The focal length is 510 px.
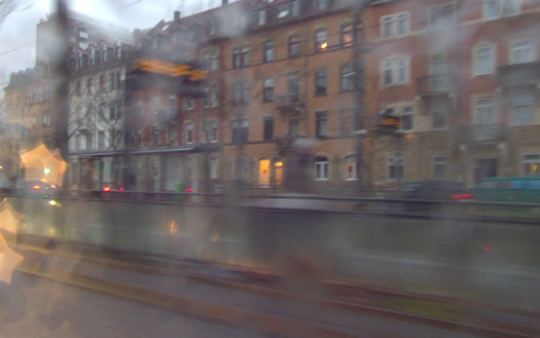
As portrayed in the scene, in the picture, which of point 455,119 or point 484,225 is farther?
point 455,119

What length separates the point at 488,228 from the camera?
43.5 feet

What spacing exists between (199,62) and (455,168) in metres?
30.9

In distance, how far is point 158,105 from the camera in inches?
2147

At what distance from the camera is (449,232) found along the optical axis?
44.3 ft

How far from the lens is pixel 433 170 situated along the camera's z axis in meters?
37.3

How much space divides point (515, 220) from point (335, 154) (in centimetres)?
2629

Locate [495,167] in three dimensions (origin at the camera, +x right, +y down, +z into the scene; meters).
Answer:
(15.14, -0.13, 36.15)

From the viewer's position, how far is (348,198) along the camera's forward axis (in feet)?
136

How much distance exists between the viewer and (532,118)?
3381 cm

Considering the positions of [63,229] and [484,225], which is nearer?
[63,229]

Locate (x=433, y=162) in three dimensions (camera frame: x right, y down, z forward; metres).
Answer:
(11.49, -0.50, 37.33)

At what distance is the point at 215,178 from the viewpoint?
49.6 metres

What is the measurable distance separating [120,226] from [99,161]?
5645cm

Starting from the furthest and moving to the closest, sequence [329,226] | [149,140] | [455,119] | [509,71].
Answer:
[149,140]
[455,119]
[509,71]
[329,226]

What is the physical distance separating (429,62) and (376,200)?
22508 millimetres

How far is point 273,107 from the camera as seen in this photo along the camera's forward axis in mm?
45545

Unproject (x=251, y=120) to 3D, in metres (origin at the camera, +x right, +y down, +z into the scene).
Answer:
(-1.73, -4.34, 47.00)

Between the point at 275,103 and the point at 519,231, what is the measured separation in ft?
110

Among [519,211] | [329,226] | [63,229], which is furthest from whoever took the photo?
[519,211]

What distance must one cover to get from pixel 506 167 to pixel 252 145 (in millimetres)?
20985

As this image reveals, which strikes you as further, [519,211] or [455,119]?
[455,119]

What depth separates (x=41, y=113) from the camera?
6903 centimetres
